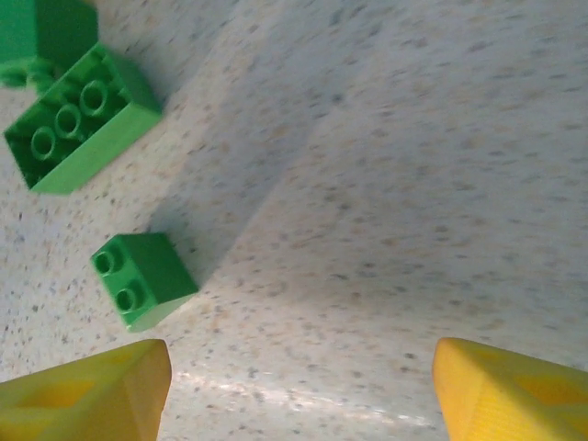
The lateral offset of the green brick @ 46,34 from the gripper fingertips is 10.3 centimeters to the left.
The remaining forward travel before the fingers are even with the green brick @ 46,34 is 9.6 centimeters.
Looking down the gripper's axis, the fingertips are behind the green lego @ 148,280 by 4.0 centimeters.
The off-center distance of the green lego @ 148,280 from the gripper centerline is 5.5 centimeters to the left.
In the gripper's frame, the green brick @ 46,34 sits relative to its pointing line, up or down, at 7.7 centimeters up.
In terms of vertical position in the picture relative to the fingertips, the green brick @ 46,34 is further up.
